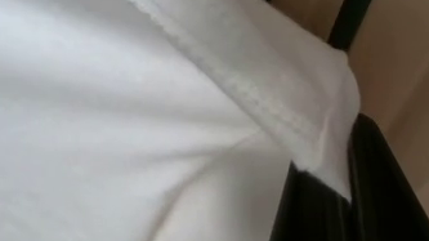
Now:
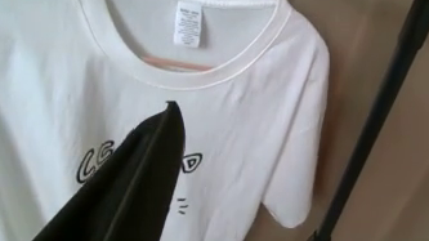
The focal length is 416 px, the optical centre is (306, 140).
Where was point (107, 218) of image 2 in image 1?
on the gripper
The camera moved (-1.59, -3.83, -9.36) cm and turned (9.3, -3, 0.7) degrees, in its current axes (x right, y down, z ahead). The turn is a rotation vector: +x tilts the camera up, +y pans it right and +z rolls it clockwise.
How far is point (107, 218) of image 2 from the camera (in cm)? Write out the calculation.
In image 1: it moves with the camera, so can't triangulate
Estimated depth ≈ 9.1 cm
